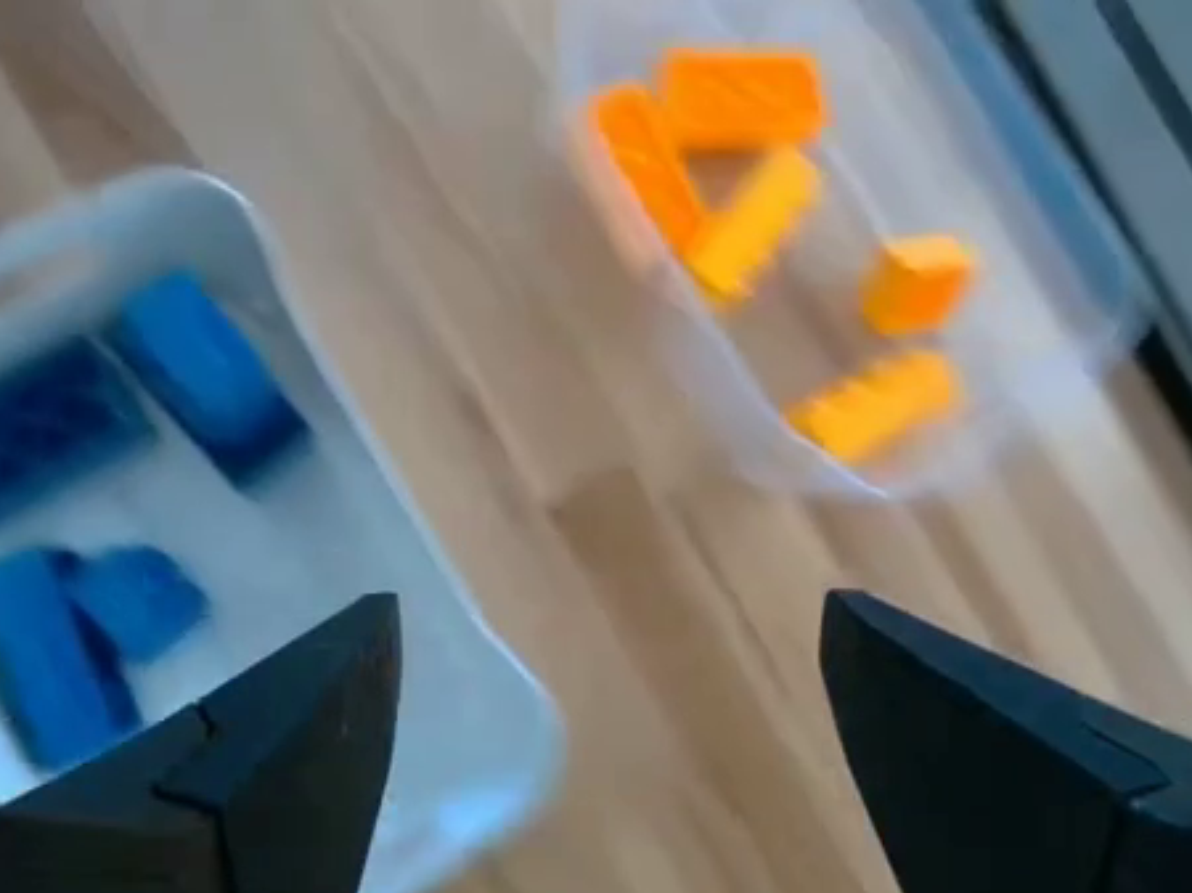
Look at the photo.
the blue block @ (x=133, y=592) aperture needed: 1.1 inches
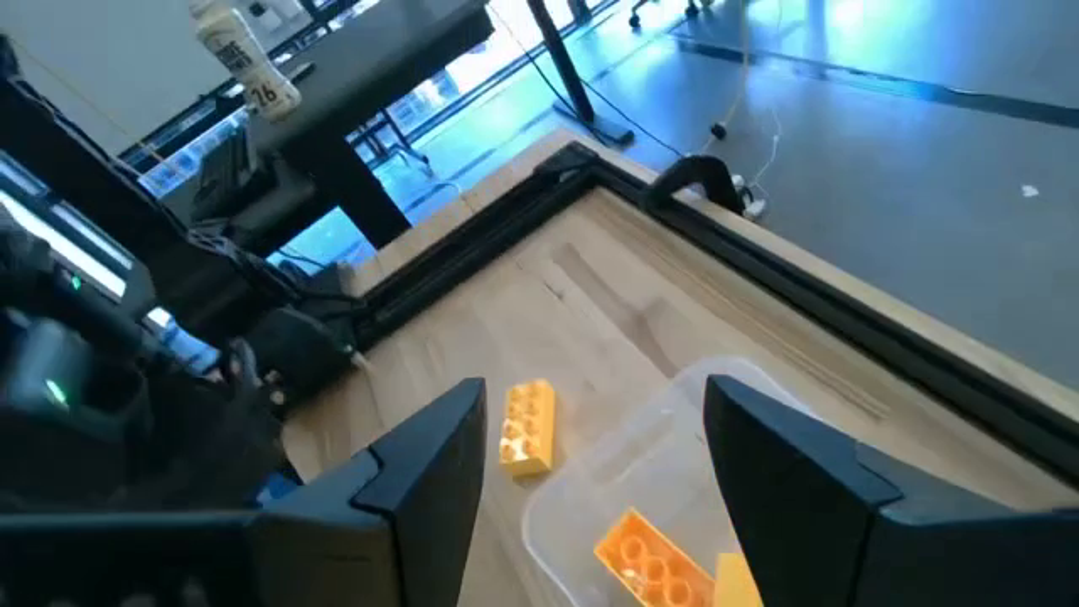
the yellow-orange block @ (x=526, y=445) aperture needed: 1.4 inches
